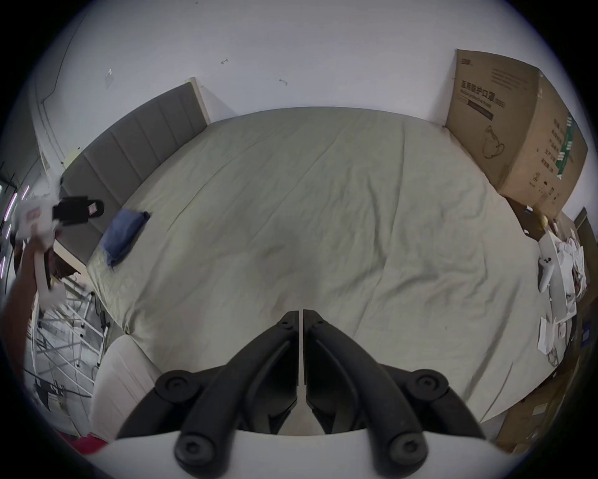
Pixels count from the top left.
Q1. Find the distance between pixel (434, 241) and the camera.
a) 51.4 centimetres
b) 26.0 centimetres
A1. b) 26.0 centimetres

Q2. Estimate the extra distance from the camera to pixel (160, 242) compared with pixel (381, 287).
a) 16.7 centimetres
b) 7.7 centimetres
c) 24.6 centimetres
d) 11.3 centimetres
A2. d) 11.3 centimetres

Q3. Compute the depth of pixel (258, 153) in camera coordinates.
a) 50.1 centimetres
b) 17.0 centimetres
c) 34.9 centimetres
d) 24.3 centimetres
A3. a) 50.1 centimetres

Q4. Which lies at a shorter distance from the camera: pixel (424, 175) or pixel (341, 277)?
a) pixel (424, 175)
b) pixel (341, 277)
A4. b) pixel (341, 277)

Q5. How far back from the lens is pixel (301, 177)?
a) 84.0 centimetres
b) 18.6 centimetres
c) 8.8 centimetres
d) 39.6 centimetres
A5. d) 39.6 centimetres

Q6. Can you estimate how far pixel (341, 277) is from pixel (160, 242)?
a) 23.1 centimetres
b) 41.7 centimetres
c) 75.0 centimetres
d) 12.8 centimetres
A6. b) 41.7 centimetres

